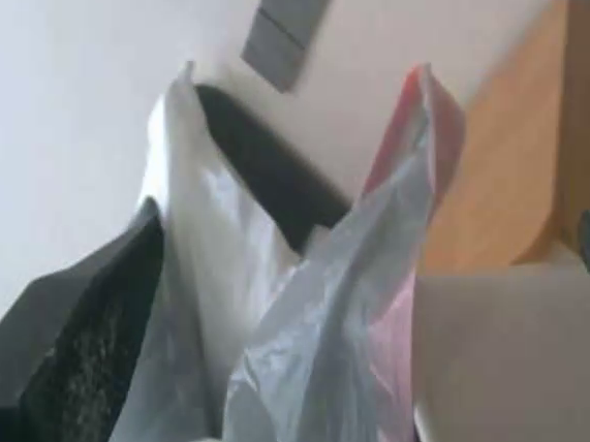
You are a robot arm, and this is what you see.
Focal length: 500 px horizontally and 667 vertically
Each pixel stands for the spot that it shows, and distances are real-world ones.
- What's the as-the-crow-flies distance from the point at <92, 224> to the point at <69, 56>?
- 420 millimeters
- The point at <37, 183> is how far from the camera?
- 1355 millimeters
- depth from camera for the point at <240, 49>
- 857 millimeters
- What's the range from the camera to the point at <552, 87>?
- 493 millimeters
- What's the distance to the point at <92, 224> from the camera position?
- 1356 millimeters
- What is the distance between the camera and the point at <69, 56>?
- 1033 millimeters
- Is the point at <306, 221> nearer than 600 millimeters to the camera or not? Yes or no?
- no
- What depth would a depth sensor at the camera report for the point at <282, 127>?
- 913 millimeters
